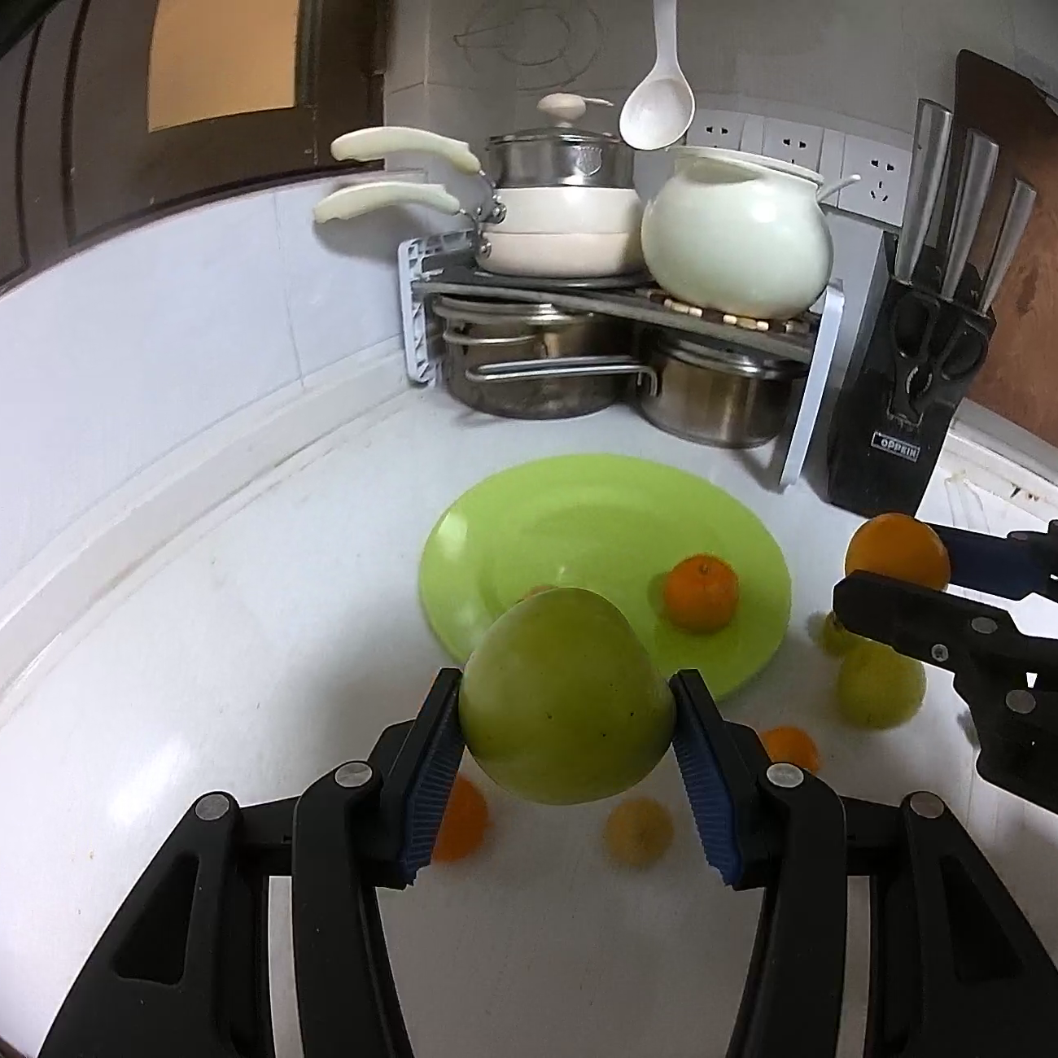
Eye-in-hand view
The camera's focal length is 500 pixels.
Suppose a sheet of paper hides the photo's right half. Would most of the orange @ (702, 592) be hidden?
Options: no | yes
yes
If a depth map placed the orange @ (702, 592) at the distance where the green apple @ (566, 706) really is, would the mapped distance for the orange @ (702, 592) be too high or too low?
Options: too high | too low
too low
Which would a tape measure from the camera show a bigger reading for, the green apple or the orange @ (702, 592)?
Options: the orange | the green apple
the orange
